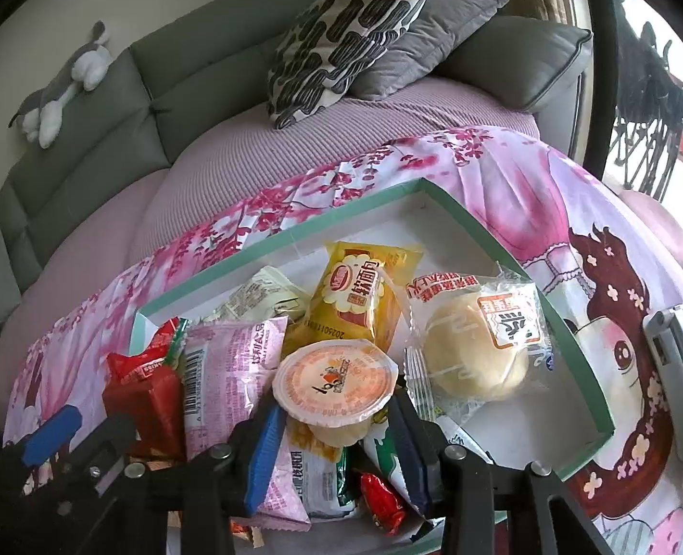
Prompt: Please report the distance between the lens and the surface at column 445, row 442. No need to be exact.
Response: 3 in, roughly.

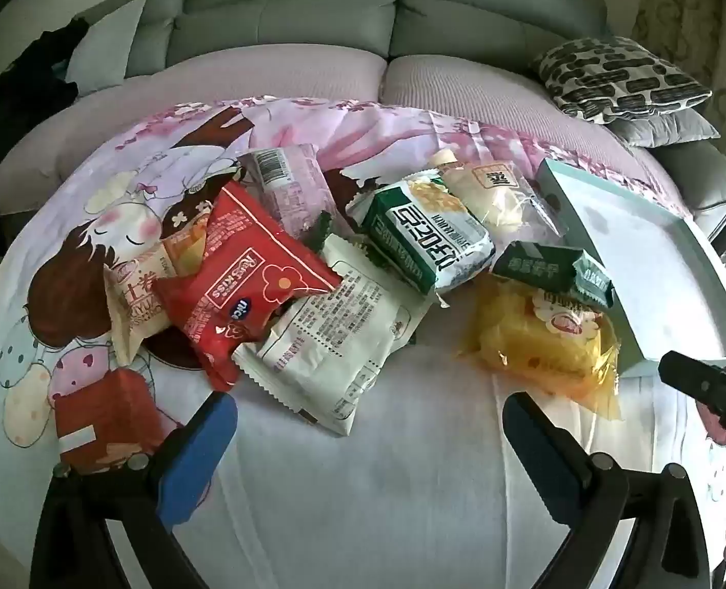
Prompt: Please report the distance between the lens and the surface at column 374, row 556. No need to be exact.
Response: 4 in, roughly.

